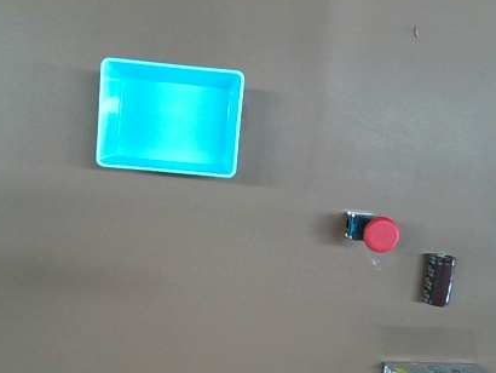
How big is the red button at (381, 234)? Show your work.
Physical size ≈ 3.9 cm
Opposite edges: (363, 234), (399, 234)
Size in pixels = 399 − 363 = 36 px
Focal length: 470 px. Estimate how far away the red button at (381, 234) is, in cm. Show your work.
Distance from the camera = focal length × physical size ÷ size in pixels = 470 × 3.9 ÷ 36 = 50.9 cm
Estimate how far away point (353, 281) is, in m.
0.59
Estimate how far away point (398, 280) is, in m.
0.59
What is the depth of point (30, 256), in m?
0.57
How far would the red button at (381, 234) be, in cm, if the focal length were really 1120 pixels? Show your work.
Distance from the camera = focal length × physical size ÷ size in pixels = 1120 × 3.9 ÷ 36 = 121.3 cm
